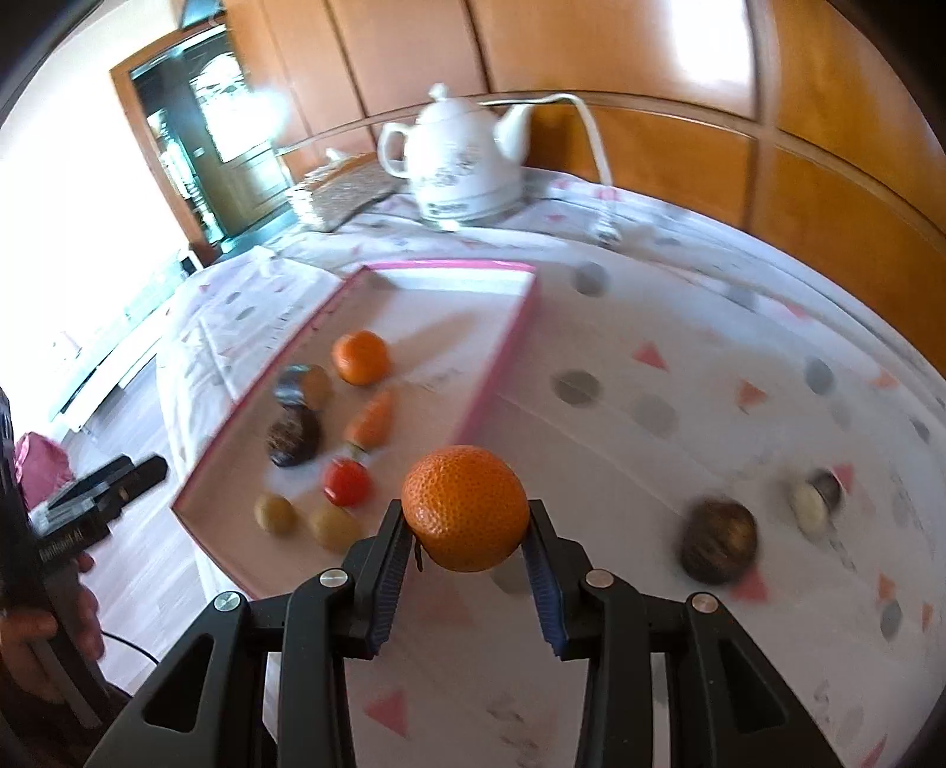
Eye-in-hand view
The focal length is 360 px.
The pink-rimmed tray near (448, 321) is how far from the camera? 29.8 centimeters
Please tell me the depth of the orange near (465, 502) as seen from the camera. 9.5 centimeters
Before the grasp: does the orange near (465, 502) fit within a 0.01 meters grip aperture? nope
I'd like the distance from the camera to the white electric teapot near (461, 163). 35.1 centimeters
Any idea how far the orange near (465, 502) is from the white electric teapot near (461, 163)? 40.4 centimeters
